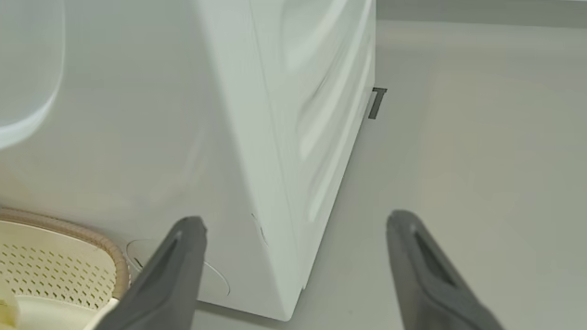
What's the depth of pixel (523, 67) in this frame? 0.755 m
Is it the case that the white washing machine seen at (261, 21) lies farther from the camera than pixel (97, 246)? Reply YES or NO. NO
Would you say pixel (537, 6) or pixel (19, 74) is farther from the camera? pixel (537, 6)
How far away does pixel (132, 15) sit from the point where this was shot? 0.236 m
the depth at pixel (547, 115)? 0.668 m
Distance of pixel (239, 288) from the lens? 0.437 m
